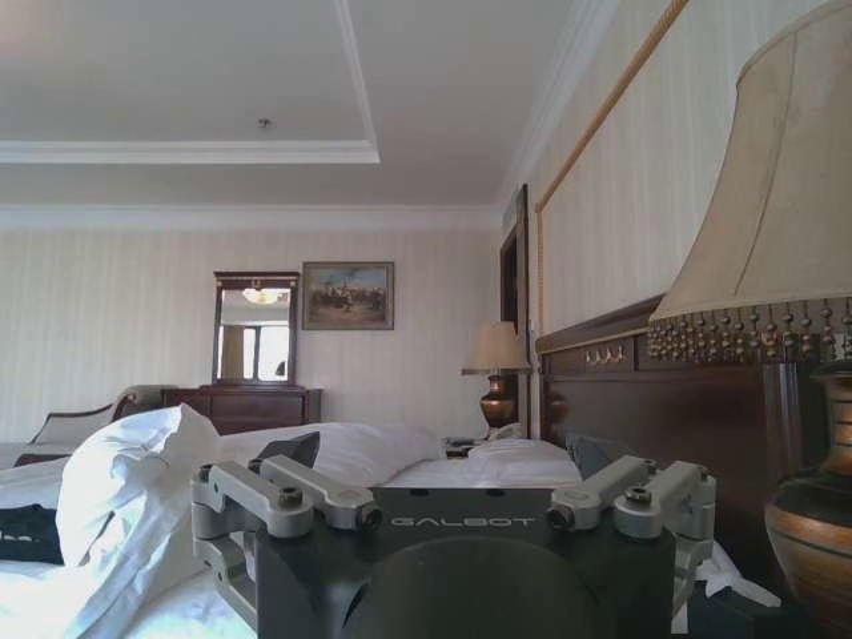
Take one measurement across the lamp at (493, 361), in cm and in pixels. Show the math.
True size: about 57.1 cm
Opposite edges: (479, 328), (515, 415)
Size in the image = sqrt((515 - 479)^2 + (415 - 328)^2) = 94 px
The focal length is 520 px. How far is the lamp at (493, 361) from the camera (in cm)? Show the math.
Depth = focal length * true size / size in the image = 520 * 57.1 / 94 = 315.9 cm
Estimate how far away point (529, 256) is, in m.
3.357
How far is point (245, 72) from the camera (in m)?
2.805
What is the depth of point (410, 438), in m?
2.246
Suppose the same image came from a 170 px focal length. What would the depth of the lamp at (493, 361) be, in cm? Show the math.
Depth = focal length * true size / size in the image = 170 * 57.1 / 94 = 103.3 cm
